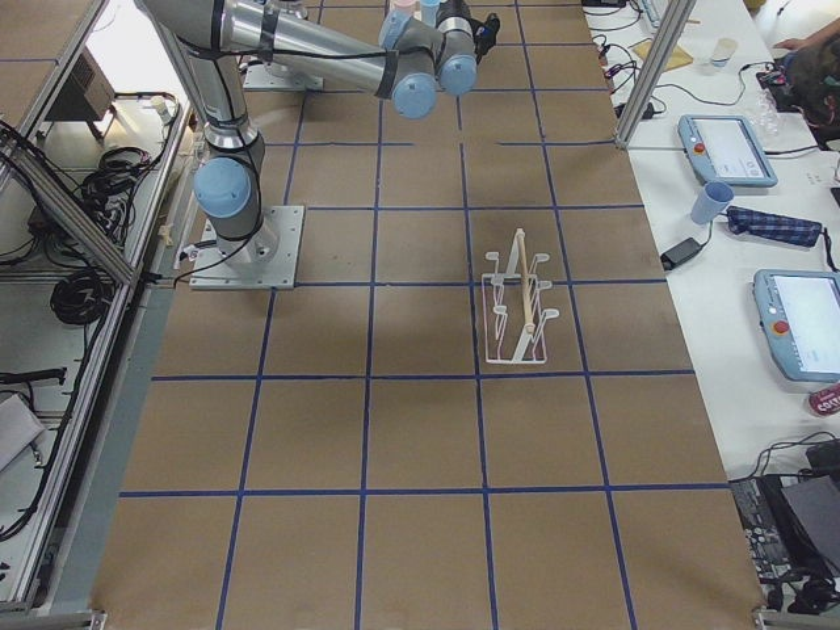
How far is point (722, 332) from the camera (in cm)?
119.5
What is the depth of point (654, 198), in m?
1.411
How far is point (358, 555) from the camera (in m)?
0.891
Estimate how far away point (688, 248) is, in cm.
129.4
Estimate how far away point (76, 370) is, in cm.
177.6
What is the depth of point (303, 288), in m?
1.181
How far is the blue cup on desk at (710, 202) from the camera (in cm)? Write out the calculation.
Endpoints: (693, 219), (728, 184)
Real size: about 13.0 cm
Apparent size = sqrt((728 - 693)^2 + (219 - 184)^2) = 49 px
Focal length: about 480 px
Depth = focal length * real size / apparent size = 480 * 13.0 / 49 = 127.3 cm
